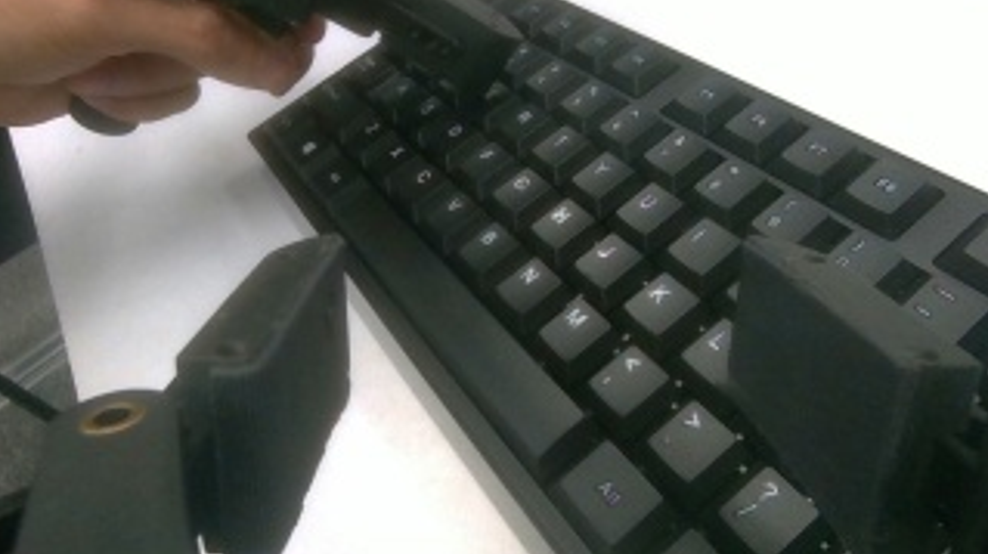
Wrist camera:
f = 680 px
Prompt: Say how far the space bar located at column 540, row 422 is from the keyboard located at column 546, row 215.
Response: 60 mm

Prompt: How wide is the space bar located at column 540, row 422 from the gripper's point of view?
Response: 17 mm

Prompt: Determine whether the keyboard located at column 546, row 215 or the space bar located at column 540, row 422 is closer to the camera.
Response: the space bar

